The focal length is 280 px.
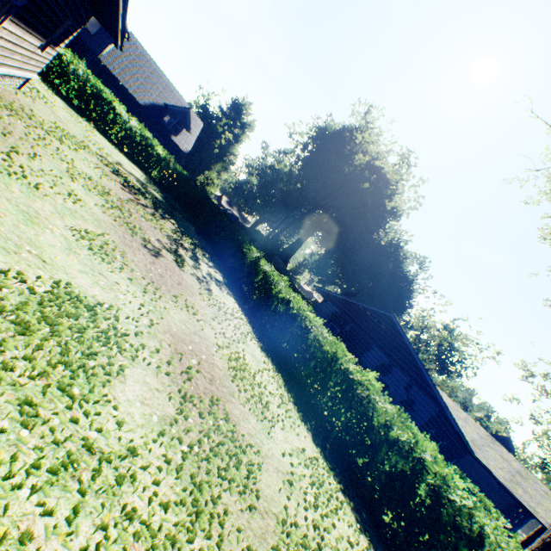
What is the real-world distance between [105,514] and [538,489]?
1149 inches

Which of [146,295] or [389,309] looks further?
[389,309]

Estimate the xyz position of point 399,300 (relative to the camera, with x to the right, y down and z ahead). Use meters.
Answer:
(24.57, 4.85, 54.41)

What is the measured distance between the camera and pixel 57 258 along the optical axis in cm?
509

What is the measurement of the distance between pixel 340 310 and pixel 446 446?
12.6 metres

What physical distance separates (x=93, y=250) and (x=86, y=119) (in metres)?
16.2

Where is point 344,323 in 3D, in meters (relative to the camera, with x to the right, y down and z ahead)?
(4.89, 3.37, 19.44)

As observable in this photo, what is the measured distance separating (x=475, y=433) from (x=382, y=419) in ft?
67.8

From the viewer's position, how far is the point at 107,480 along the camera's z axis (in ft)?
9.05

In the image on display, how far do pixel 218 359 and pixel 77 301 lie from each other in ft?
11.2

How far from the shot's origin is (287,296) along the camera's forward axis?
13641 millimetres

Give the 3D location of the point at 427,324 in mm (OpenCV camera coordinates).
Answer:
(36472, 11675, 66125)

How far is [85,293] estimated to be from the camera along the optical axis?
496 cm

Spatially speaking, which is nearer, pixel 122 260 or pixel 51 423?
pixel 51 423

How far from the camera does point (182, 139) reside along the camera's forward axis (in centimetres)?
3120

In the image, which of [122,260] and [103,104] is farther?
[103,104]

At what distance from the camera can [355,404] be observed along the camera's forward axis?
29.8 feet

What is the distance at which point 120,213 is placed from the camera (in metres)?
9.47

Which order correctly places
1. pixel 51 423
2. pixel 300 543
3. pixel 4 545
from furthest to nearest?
pixel 300 543 > pixel 51 423 > pixel 4 545

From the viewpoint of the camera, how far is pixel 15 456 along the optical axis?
7.72 feet

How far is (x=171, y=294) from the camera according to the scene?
7613mm

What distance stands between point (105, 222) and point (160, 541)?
772 cm

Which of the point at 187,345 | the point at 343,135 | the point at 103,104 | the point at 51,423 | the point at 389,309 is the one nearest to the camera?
the point at 51,423
